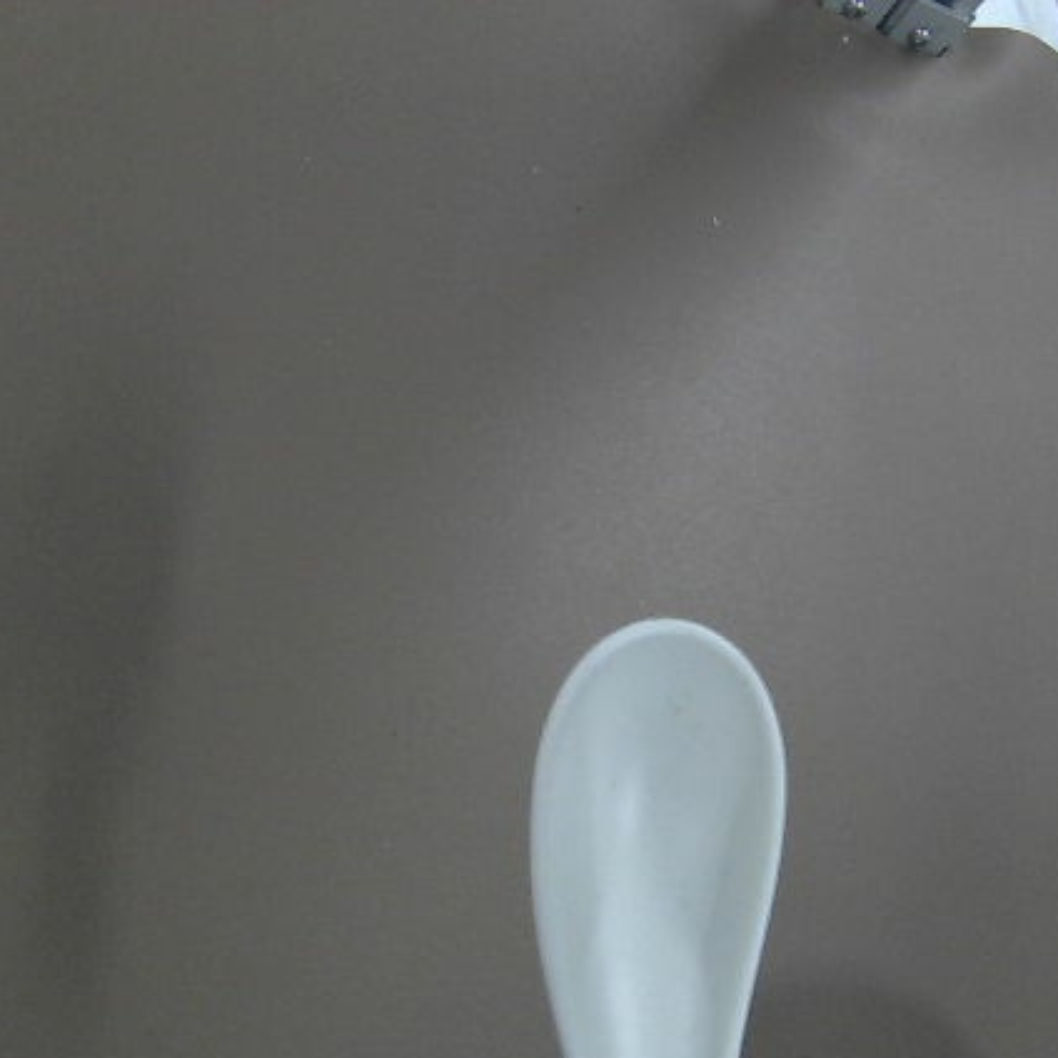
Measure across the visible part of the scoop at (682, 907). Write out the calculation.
Physical span: about 3.4 cm
Edge pixels: (535, 907), (769, 907)
Span in pixels = 769 - 535 = 234 px
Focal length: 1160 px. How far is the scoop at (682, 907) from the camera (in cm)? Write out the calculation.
Depth = focal length * physical span / span in pixels = 1160 * 3.4 / 234 = 16.9 cm
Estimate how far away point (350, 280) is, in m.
0.38
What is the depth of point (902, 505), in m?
0.43
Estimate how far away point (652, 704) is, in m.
0.18
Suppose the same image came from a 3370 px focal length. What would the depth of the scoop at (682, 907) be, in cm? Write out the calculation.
Depth = focal length * physical span / span in pixels = 3370 * 3.4 / 234 = 49.0 cm
